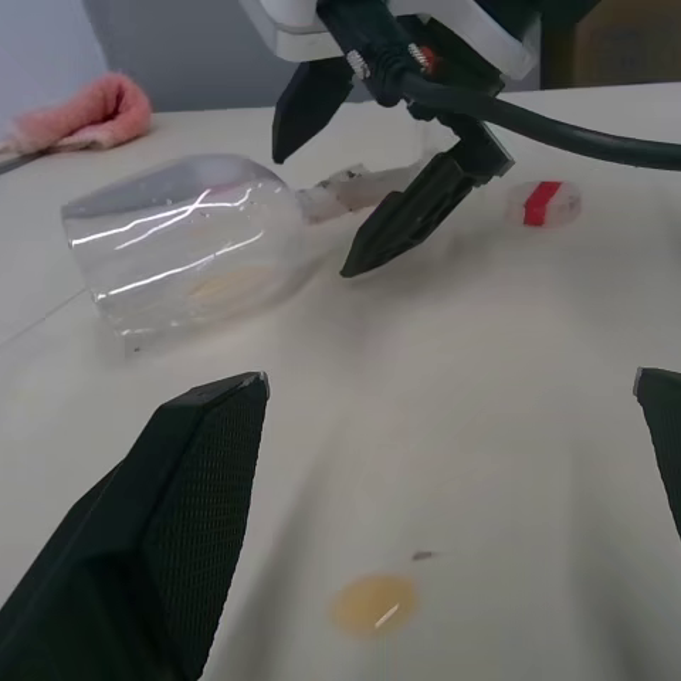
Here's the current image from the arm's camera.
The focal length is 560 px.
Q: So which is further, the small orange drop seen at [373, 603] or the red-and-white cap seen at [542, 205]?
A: the red-and-white cap
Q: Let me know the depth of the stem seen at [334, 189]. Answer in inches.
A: 11.8 in
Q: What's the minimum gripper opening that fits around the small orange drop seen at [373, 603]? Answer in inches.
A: 0.6 in
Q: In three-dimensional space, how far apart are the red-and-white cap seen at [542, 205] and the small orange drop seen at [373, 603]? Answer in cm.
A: 22.5 cm
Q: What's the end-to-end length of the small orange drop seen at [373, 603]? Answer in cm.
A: 2.1 cm
